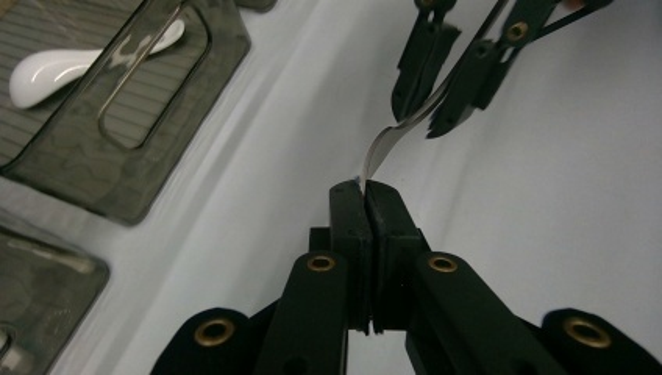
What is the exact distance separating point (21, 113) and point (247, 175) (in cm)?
18.6

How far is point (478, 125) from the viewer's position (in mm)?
193

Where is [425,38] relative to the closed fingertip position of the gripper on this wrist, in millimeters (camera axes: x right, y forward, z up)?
(27, 18, 66)

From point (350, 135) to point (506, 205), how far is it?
9.3 cm

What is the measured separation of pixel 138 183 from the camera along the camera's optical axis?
7.26 inches

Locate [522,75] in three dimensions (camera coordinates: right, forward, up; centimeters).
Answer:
(11.5, 20.2, 6.7)

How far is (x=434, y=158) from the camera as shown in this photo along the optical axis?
189 millimetres

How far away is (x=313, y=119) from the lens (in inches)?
8.22

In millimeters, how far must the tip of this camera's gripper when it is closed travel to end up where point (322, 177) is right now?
82

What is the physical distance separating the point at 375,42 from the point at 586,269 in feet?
0.578

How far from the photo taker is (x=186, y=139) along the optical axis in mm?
208

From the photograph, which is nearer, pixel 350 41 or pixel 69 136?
pixel 69 136

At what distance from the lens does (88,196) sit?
0.161 metres

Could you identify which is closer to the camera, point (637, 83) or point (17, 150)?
point (637, 83)

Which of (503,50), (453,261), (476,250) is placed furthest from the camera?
(476,250)

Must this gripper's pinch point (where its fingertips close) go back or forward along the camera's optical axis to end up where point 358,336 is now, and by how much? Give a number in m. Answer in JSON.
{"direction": "forward", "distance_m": 0.046}

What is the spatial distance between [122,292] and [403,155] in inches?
6.74

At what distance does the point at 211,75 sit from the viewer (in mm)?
210

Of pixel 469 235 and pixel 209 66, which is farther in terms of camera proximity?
pixel 209 66

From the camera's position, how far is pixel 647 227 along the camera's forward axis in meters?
0.162

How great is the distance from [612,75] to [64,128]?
28.2cm

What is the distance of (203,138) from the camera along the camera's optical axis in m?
0.213

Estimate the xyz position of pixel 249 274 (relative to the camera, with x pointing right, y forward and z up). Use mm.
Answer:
(-43, 177, -45)

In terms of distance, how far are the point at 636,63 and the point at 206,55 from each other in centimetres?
25.1

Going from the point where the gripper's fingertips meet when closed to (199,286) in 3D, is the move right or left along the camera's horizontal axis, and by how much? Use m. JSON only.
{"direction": "left", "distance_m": 0.079}

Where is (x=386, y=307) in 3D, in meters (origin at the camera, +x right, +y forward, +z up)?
(0.013, 0.080, -0.028)

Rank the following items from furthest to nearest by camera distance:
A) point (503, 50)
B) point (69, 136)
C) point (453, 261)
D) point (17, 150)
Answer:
point (17, 150), point (69, 136), point (503, 50), point (453, 261)
